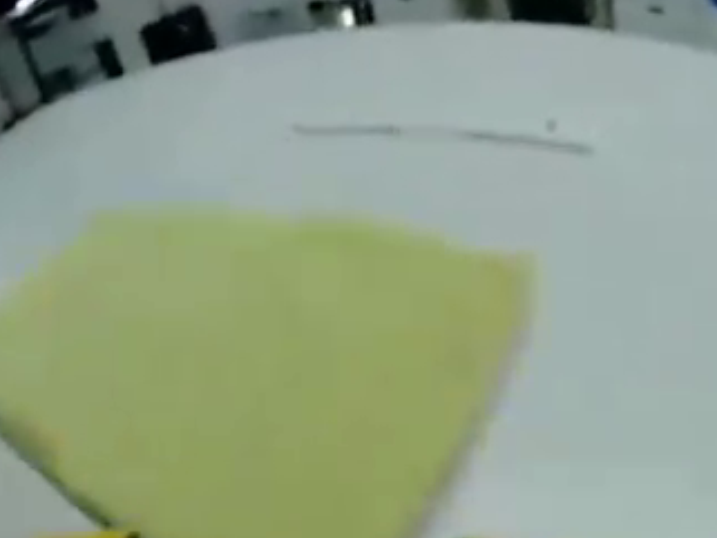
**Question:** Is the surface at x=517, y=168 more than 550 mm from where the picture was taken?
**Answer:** no

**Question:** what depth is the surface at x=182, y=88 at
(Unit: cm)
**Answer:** 85.3 cm

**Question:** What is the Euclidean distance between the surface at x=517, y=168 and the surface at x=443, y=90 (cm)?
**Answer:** 21.8 cm

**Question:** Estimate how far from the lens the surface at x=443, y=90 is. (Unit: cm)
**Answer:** 50.9 cm

